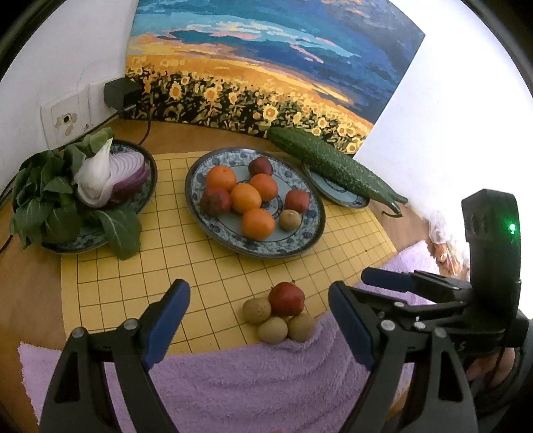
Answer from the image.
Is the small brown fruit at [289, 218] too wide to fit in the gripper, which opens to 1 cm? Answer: yep
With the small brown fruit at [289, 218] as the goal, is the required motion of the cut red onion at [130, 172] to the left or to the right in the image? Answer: right
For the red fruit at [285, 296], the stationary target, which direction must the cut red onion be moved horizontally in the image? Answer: right
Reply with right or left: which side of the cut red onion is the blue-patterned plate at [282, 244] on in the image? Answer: right
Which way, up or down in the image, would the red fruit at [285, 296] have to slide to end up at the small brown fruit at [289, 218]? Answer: up
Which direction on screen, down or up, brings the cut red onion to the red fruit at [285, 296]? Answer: down
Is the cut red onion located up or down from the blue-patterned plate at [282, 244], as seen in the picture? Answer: up
